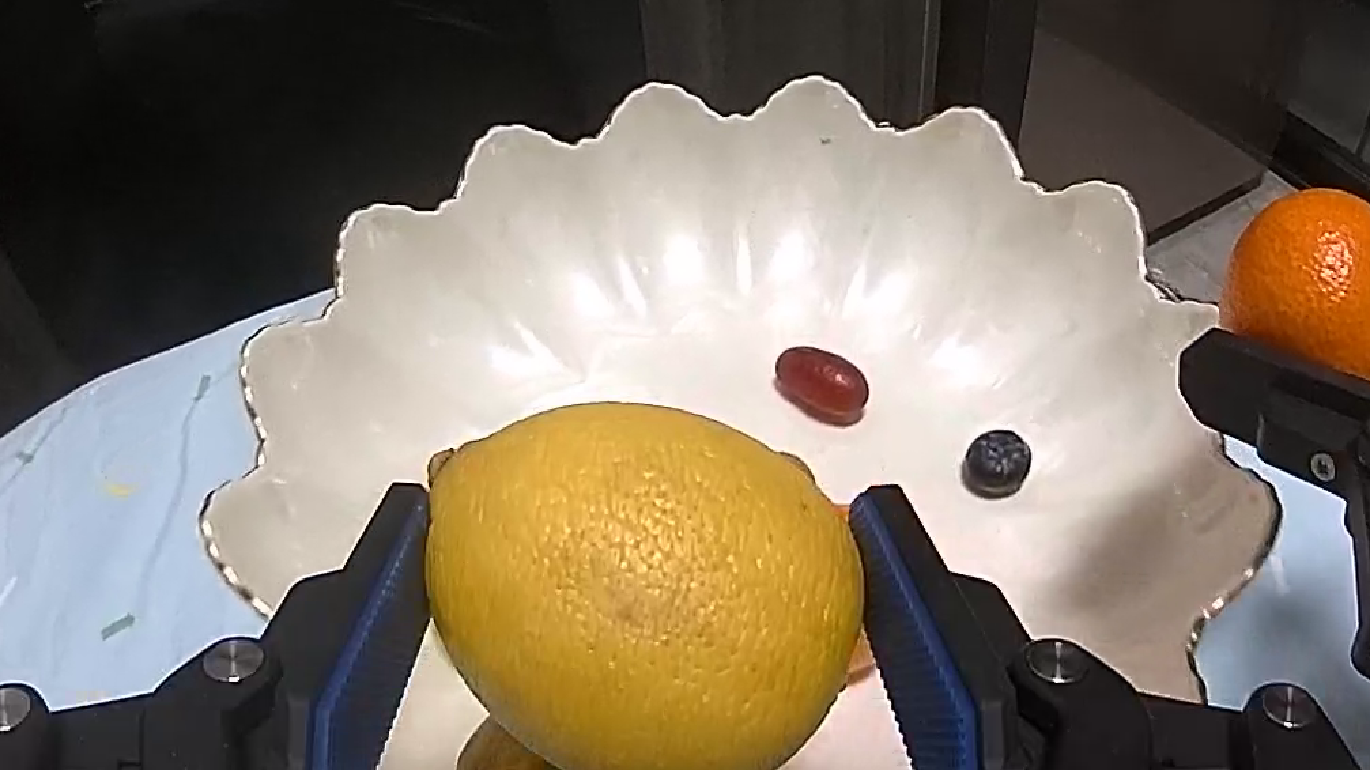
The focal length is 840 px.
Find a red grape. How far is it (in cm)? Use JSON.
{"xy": [819, 380], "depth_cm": 26.3}
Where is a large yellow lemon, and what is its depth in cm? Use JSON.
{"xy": [646, 592], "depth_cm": 8.5}
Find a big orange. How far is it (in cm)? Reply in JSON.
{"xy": [1327, 279], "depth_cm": 10.6}
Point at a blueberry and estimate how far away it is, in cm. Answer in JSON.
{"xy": [999, 461], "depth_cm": 23.3}
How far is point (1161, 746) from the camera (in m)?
0.061
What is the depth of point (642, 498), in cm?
9.1
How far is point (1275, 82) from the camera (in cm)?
96.2
